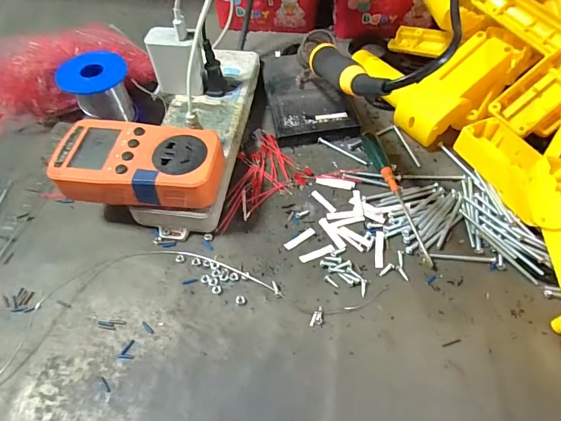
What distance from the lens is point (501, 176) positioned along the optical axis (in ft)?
1.15

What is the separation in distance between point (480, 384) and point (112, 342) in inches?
10.30

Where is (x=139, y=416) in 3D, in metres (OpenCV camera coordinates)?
(-0.093, 0.136, 0.252)

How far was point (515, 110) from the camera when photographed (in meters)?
0.38

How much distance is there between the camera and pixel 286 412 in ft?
0.83

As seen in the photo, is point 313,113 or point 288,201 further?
point 313,113

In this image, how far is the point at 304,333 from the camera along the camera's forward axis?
28.1 centimetres

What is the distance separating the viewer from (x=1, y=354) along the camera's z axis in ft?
0.90

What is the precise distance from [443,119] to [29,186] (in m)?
0.40

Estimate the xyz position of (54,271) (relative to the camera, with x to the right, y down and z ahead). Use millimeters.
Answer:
(-184, 50, 309)

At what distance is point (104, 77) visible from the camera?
364 millimetres

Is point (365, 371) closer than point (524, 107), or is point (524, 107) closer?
point (365, 371)

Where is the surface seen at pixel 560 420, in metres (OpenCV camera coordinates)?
(0.184, 0.138, 0.250)

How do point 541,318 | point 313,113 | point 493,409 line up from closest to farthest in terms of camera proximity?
point 493,409 → point 541,318 → point 313,113

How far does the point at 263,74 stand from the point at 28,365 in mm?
348

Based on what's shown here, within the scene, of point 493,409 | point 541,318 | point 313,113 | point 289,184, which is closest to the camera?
point 493,409

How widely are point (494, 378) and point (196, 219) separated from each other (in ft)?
0.81

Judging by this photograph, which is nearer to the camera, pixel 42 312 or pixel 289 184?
pixel 42 312

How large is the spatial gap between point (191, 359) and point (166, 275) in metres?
0.07

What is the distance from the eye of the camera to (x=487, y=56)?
1.188 feet

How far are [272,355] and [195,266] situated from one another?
9.6cm

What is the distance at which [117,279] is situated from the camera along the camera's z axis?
307 millimetres

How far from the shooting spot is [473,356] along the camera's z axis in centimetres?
27.0
